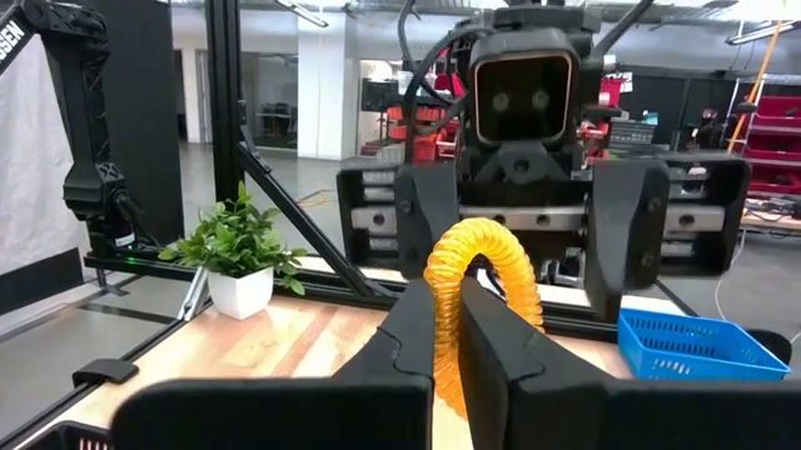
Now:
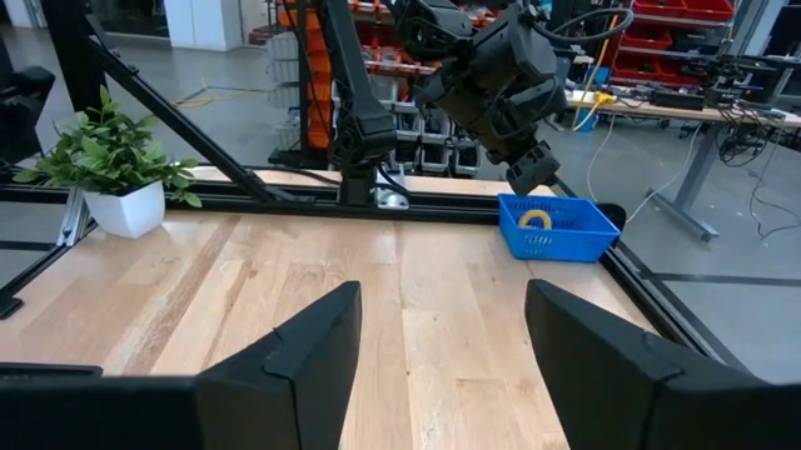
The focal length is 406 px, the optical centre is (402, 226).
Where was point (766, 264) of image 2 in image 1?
out of view
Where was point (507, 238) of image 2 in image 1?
[629, 360]
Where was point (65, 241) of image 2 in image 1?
[184, 316]
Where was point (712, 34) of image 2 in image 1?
out of view
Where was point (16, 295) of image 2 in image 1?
[135, 362]
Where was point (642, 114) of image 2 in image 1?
[783, 229]
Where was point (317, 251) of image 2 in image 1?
hidden
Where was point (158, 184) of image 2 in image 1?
[270, 270]
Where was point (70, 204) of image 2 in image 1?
[195, 282]
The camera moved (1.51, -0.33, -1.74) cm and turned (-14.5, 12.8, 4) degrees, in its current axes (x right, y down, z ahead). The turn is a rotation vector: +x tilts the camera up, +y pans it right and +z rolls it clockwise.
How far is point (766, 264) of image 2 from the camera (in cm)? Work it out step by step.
In image 1: out of view, so can't triangulate
Depth by eye ≈ 229.5 cm
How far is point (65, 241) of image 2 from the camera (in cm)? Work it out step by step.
In image 1: (184, 316)
Lens distortion: small
Corrected for the turn = (184, 316) rotated by (14.5, -12.8, -4) degrees = (63, 238)
Shift in y = 238 − 241 = -3 px, too small to triangulate
Depth by eye ≈ 51.5 cm
